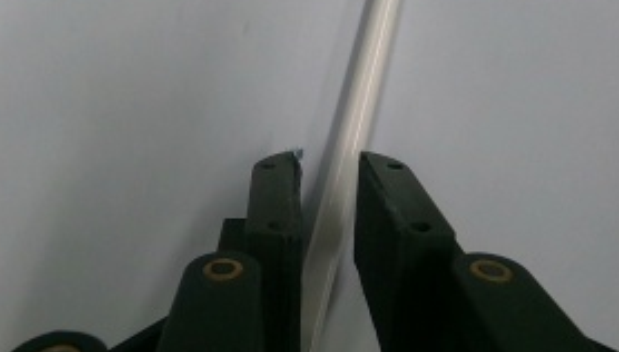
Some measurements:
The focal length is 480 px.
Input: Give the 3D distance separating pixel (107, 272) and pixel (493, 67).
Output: About 112 mm
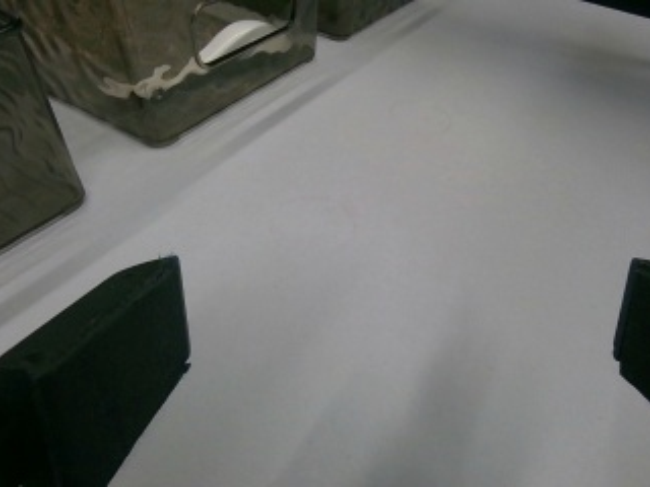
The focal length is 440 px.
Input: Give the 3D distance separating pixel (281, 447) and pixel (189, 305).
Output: About 65 mm
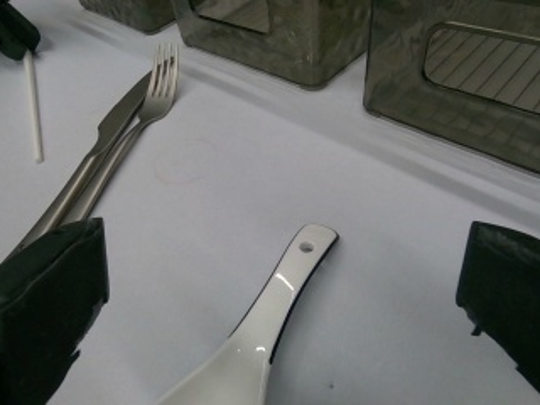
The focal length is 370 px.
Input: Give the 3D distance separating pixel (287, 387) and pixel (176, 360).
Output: About 46 mm
